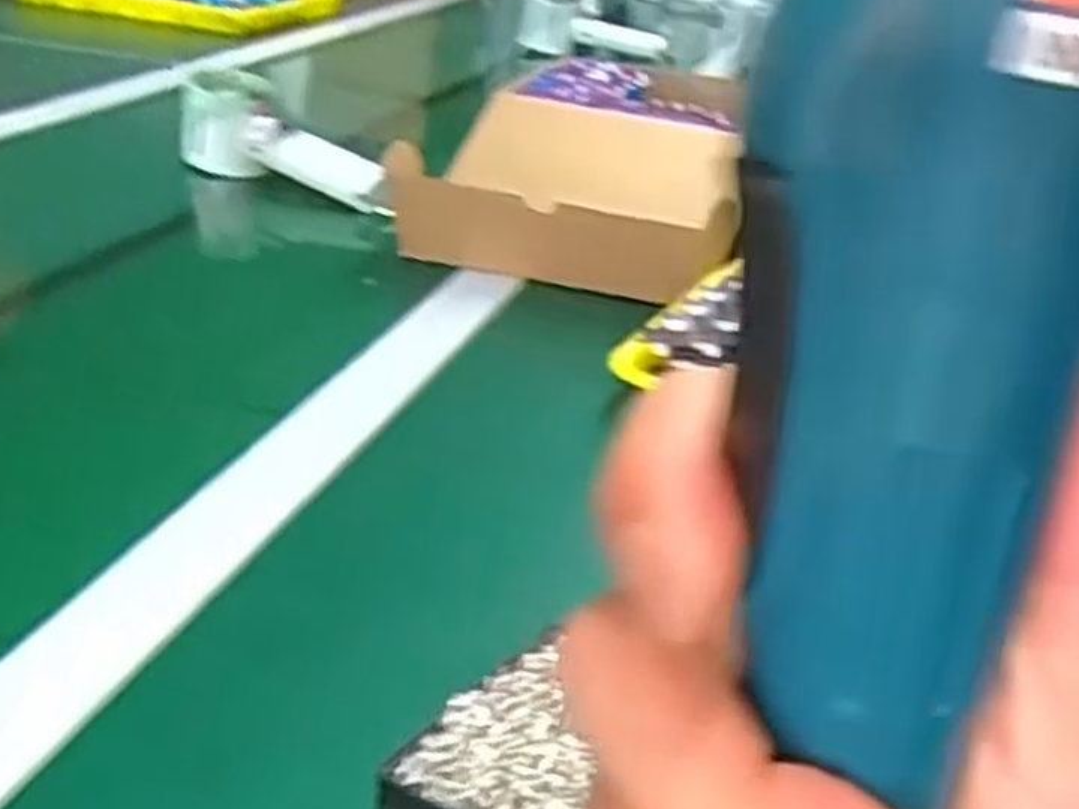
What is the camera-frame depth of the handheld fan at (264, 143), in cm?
89.6
